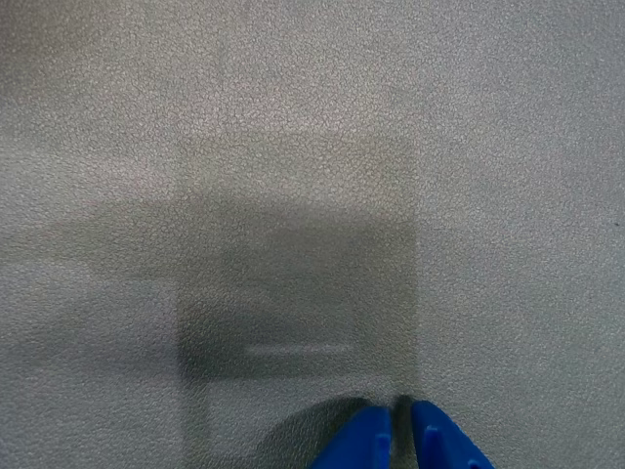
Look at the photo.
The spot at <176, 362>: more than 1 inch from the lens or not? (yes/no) yes
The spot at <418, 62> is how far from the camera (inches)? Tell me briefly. 2.7 inches from the camera.
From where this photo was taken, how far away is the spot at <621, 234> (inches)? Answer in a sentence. It's about 2.9 inches away.
